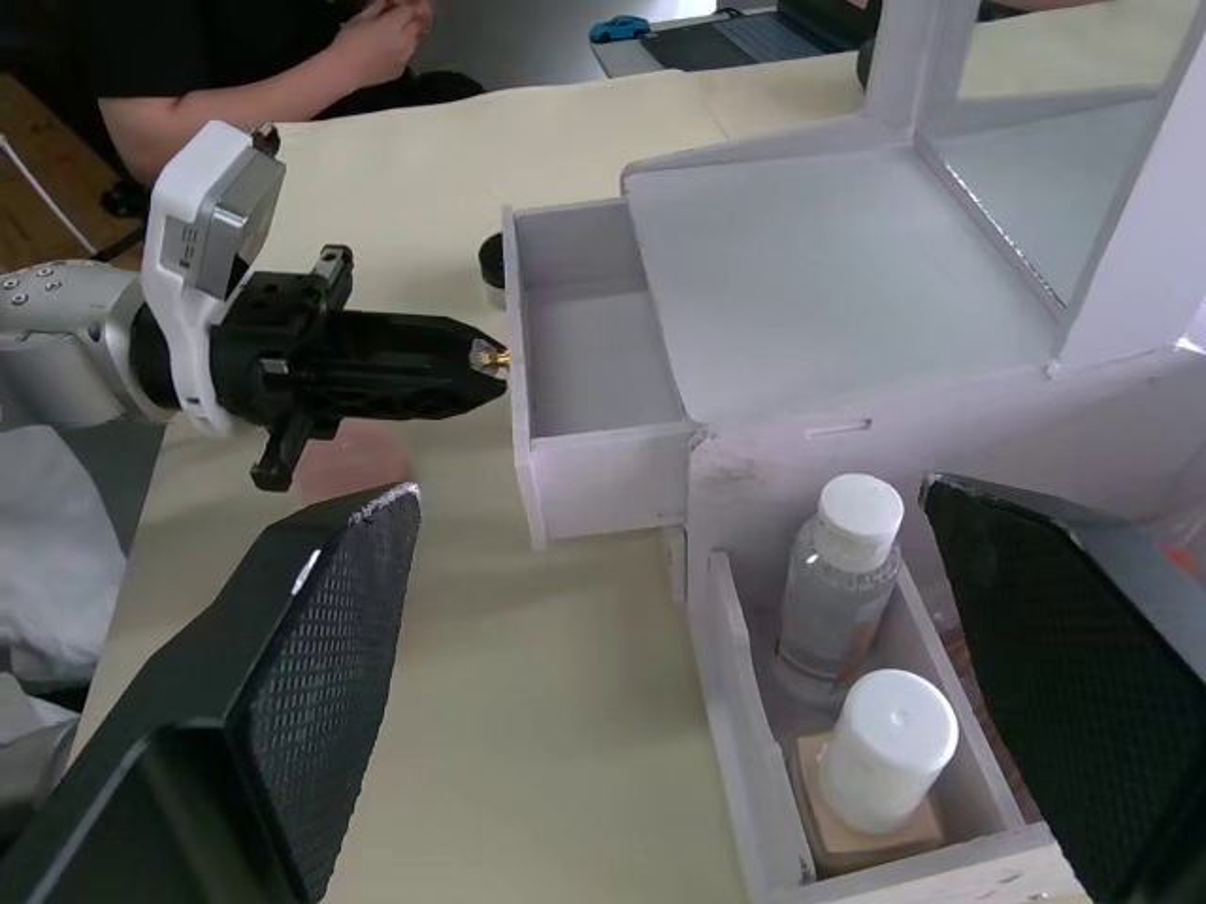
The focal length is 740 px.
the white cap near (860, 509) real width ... 2 cm
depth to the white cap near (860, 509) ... 21 cm
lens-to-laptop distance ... 104 cm
